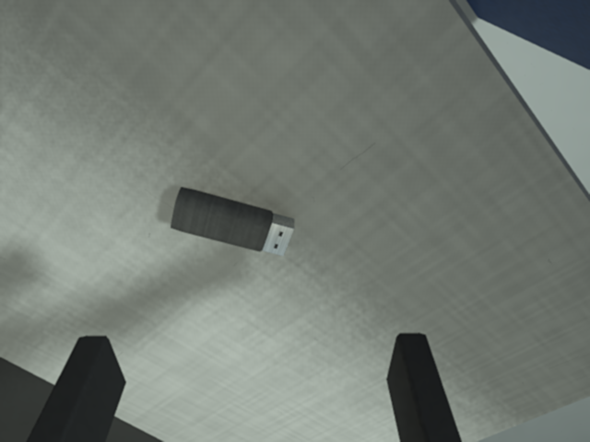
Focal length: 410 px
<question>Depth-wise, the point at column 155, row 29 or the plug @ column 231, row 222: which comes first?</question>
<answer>point at column 155, row 29</answer>
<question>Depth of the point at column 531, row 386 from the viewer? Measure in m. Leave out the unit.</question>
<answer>0.261</answer>
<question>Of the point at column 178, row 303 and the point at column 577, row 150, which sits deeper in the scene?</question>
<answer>point at column 577, row 150</answer>
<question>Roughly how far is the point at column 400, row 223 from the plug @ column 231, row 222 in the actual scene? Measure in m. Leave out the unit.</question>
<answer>0.077</answer>
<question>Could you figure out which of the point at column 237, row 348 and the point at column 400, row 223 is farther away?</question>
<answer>point at column 237, row 348</answer>
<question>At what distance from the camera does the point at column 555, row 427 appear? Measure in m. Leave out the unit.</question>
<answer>1.545</answer>
